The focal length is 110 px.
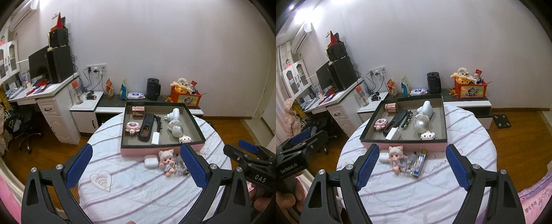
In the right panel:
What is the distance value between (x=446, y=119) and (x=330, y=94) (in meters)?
1.459

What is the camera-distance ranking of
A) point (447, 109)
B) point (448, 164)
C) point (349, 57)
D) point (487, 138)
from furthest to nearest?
point (349, 57) > point (447, 109) > point (487, 138) > point (448, 164)

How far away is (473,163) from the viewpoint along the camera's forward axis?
23.8cm

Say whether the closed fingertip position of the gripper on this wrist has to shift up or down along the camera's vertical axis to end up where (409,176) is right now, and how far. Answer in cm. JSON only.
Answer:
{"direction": "down", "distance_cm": 12.2}

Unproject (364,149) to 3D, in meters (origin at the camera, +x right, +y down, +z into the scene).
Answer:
(-0.177, 0.116, 0.360)

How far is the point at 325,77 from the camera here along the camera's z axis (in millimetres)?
1128

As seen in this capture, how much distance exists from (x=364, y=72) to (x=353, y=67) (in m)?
0.183

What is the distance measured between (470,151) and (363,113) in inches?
46.13

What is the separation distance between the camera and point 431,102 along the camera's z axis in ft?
1.488

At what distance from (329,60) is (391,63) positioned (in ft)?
2.771

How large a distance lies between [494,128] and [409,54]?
4.463 feet

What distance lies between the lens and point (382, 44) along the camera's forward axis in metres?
0.942

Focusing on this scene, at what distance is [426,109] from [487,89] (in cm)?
117.9

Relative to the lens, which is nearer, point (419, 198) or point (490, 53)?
point (419, 198)

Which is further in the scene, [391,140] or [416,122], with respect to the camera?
[416,122]

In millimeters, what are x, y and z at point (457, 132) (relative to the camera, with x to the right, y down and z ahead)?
(152, 48, 330)

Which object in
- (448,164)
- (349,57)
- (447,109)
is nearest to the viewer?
(448,164)

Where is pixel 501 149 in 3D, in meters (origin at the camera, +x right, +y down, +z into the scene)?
(0.986, 0.342, 0.827)

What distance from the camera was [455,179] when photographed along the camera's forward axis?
0.721 ft

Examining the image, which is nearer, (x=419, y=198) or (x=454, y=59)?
(x=419, y=198)

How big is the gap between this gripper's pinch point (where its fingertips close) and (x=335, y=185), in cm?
9.9

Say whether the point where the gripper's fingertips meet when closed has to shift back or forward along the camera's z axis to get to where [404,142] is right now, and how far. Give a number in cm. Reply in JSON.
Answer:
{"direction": "forward", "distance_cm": 15.9}

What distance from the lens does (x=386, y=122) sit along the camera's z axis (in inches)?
16.22

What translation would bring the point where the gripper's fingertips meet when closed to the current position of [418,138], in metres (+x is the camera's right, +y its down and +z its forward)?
(0.021, 0.030, 0.219)

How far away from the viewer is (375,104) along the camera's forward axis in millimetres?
1174

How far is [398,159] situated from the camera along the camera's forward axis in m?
0.273

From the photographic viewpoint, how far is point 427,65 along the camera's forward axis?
105.7 cm
